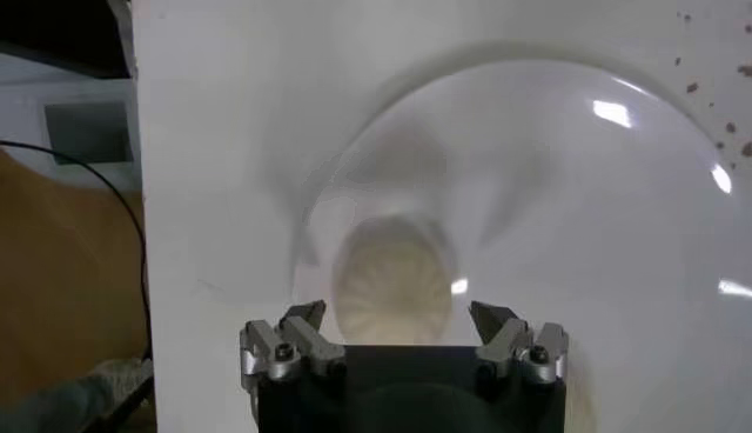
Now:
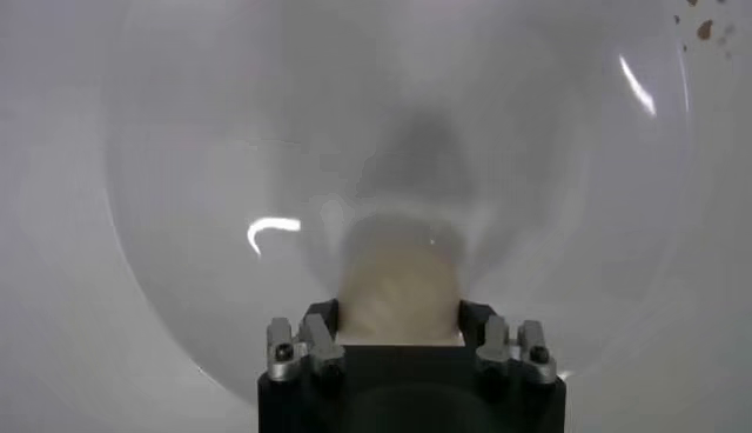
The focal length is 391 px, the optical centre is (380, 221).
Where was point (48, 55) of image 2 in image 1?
[241, 238]
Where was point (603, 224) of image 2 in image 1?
[696, 316]
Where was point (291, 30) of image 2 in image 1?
[421, 197]
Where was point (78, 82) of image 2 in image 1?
[261, 254]
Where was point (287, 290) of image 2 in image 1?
hidden
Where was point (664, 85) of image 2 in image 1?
[727, 202]
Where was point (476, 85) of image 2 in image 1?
[568, 218]
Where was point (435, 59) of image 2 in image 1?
[533, 203]
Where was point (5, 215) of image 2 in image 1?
[208, 361]
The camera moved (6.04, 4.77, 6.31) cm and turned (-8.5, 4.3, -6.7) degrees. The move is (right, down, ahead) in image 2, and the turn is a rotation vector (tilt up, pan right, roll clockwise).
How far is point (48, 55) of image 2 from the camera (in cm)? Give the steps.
Same point in image 1: (241, 238)
Lens distortion: small
Without the rotation = (241, 238) rotated by (8.5, -4.3, 6.7) degrees = (208, 161)
Shift in x = 208 - 48 = 160 px
Pixels from centre = 208 - 380 = -172 px
Depth = (focal length × move right - pixels from centre × move ahead) / shift = (391 × 6.04 - (-172) × 6.31) / 160 = (2361.64 - (-1085.32)) / 160 = 3446.96 / 160 = 21.5 cm
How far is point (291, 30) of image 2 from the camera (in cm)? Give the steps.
Same point in image 1: (421, 197)
Lens distortion: small
Without the rotation = (421, 197) rotated by (8.5, -4.3, 6.7) degrees = (398, 142)
Shift in y = 142 - 30 = 112 px
Pixels from centre = 142 - 221 = -79 px
Depth = (focal length × move down - pixels from centre × move ahead) / shift = (391 × 4.77 - (-79) × 6.31) / 112 = (1865.07 - (-498.49)) / 112 = 2363.56 / 112 = 21.1 cm
